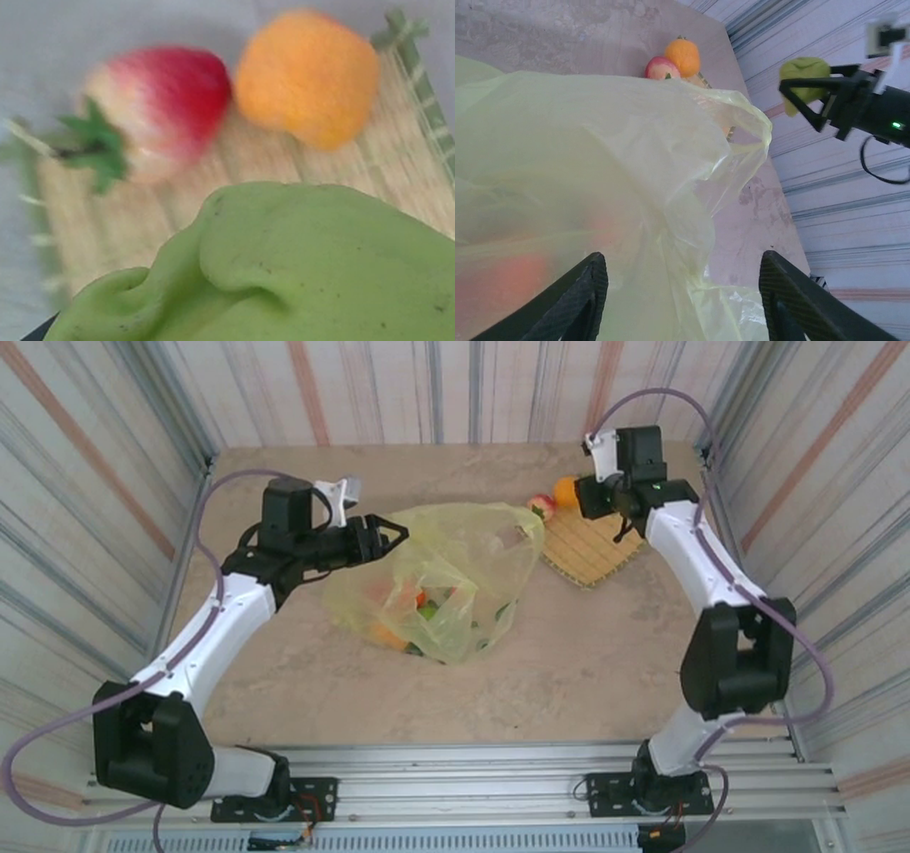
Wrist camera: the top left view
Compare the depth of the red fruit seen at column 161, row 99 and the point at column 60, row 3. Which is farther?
The farther one is the point at column 60, row 3.
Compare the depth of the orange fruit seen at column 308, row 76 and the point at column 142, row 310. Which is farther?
The farther one is the orange fruit seen at column 308, row 76.
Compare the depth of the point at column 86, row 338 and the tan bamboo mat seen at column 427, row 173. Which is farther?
The farther one is the tan bamboo mat seen at column 427, row 173.
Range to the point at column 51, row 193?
Maybe 28 cm.
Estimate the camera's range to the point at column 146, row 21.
32 cm, roughly.
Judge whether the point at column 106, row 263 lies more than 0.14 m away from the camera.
Yes
